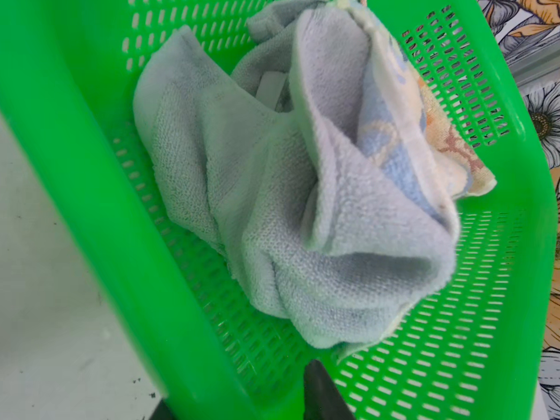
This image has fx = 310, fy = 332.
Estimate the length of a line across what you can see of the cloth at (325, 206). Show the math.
Physical size ≈ 14.4 cm
Edges: (244, 57), (392, 330)
Size in the image = √((392 - 244)² + (330 - 57)²) = 311 px
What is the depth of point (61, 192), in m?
0.070
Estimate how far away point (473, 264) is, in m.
0.231
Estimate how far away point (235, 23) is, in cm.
17.8
